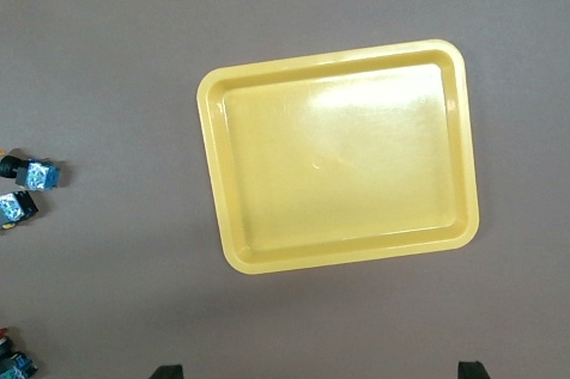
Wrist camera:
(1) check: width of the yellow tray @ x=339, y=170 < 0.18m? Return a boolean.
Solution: false
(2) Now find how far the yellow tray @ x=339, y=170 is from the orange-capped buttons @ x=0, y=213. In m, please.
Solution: 0.443m
